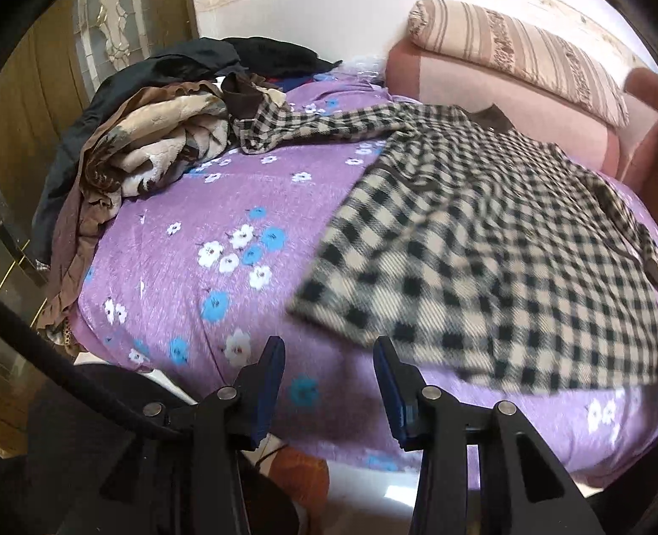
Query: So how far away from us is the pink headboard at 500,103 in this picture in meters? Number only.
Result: 0.471
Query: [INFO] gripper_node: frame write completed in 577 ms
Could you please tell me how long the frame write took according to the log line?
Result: The frame write took 577 ms.
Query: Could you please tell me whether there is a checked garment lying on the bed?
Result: Yes, a checked garment is spread out on the bed.
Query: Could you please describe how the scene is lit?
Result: The scene is brightly and fairly evenly lit, with darker areas near the lower left corner.
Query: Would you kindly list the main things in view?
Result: In view are a bed with a flowered cover, a checked garment, a pile of dark and patterned clothes, a padded headboard and a black gripper.
